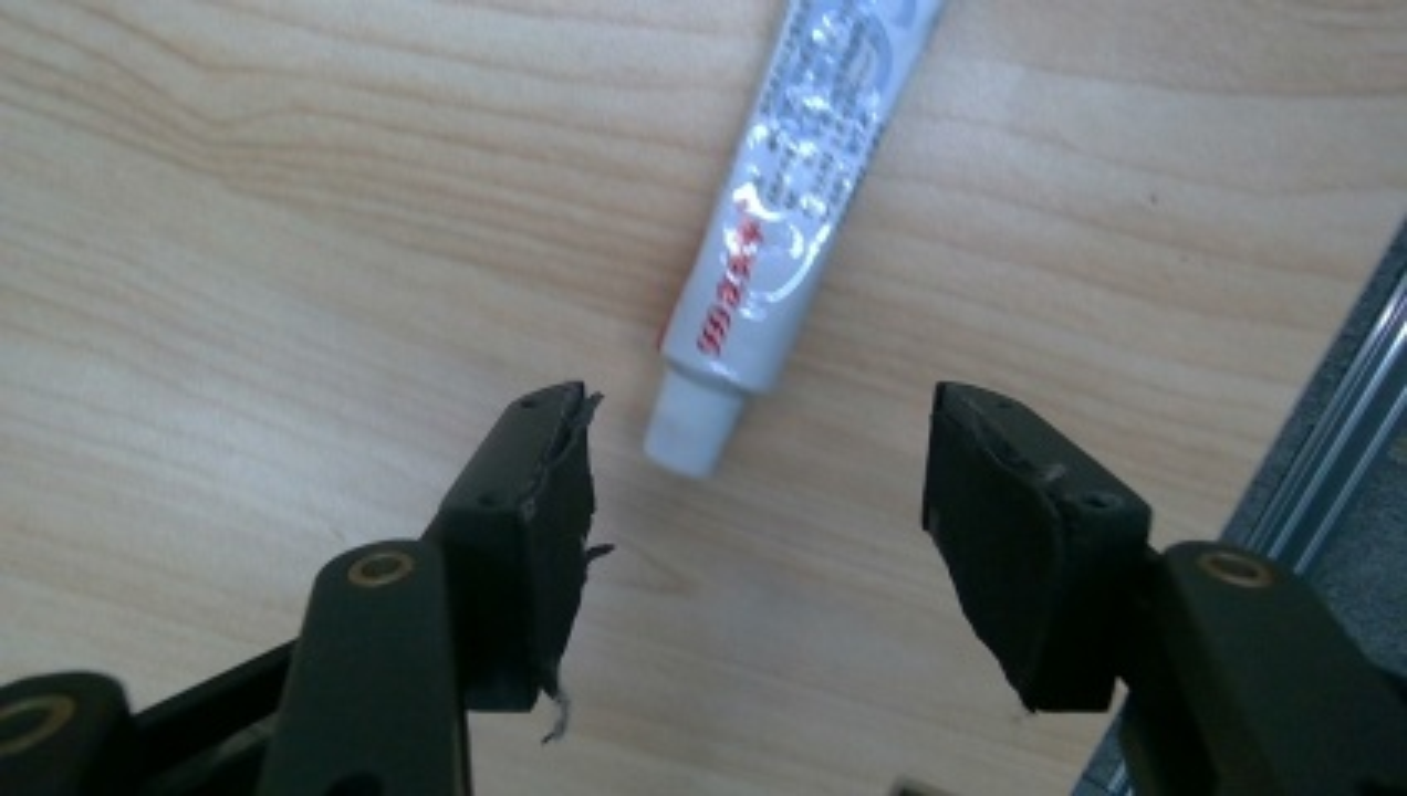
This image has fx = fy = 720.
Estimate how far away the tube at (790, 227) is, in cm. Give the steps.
True size ≈ 1.8 cm
Edge pixels: (722, 197), (828, 245)
Size in the image = sqrt((828 - 722)^2 + (245 - 197)^2) = 116 px
Distance from the camera = focal length * true size / size in the image = 720 * 1.8 / 116 = 11.2 cm
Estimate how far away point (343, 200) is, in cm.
12.7
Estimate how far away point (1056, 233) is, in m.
0.13
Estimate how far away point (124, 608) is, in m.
0.15
